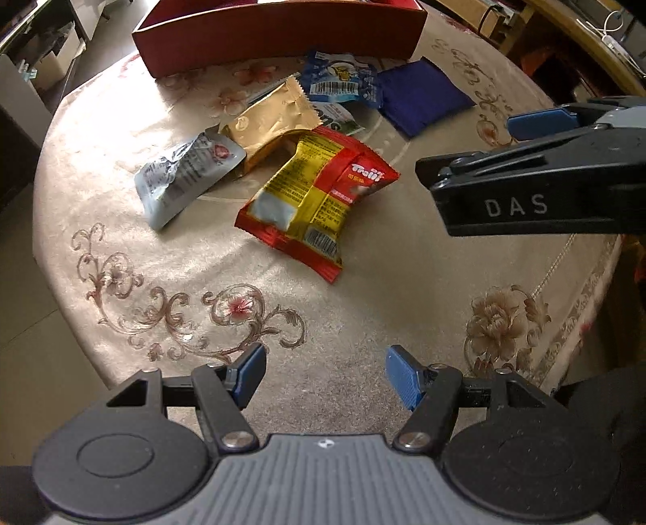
Question: How far into the scene is the gold packet at (270, 125), counting from the camera?
(A) 64.7 inches
(B) 15.4 inches
(C) 31.5 inches
(D) 7.5 inches
Answer: D

Question: How far into the scene is the dark blue packet at (424, 94), counting from the camera?
(A) 4.8 inches
(B) 9.1 inches
(C) 32.8 inches
(D) 17.3 inches
Answer: B

Question: How far into the scene is the floral cloth at (282, 323), counting from the camera?
(A) 5.0 inches
(B) 7.3 inches
(C) 10.8 inches
(D) 15.9 inches
Answer: B

